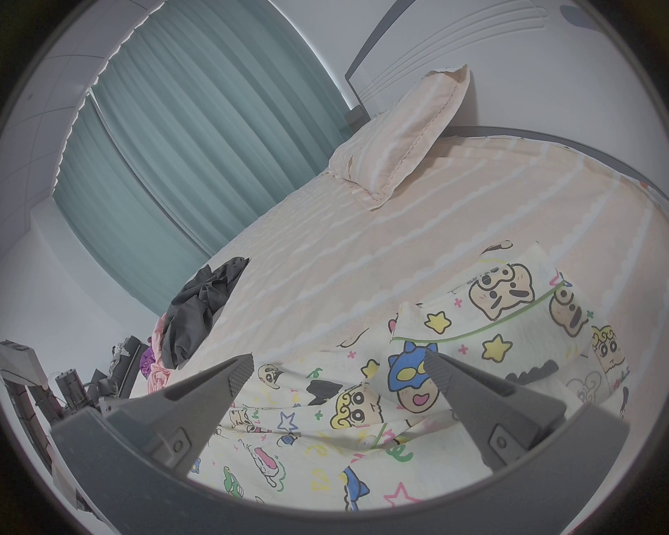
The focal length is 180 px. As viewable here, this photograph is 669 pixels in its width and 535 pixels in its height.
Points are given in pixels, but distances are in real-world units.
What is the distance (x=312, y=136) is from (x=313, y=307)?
1.482 meters

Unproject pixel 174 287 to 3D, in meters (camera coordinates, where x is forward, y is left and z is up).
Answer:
(1.572, 1.764, -0.214)

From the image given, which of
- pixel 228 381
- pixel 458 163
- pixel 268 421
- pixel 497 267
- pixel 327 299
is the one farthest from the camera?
pixel 458 163

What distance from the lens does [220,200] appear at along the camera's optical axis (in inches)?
51.99

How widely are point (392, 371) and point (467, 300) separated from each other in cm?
8.4

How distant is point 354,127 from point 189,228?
5.466 feet

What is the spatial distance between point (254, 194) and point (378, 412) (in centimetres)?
161.1

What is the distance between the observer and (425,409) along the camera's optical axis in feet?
0.302

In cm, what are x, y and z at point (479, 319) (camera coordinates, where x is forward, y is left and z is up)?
(11.4, -11.3, -4.1)

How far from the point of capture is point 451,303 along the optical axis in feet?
0.454

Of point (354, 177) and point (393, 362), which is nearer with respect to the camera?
point (393, 362)

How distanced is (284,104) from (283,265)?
1402mm

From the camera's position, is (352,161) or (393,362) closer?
(393,362)

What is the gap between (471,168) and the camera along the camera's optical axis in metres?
0.277

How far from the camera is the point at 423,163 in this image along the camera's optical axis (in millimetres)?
393

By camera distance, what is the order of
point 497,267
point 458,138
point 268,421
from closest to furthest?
point 497,267
point 268,421
point 458,138

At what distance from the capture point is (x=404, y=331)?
141mm

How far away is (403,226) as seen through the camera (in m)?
0.275

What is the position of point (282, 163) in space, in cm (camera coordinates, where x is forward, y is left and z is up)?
(128.3, 40.9, 83.1)

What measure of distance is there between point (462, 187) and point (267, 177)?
1.431 m

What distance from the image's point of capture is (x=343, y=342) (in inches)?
7.09

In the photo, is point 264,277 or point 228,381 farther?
point 264,277

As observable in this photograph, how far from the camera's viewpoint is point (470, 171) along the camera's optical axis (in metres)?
0.276
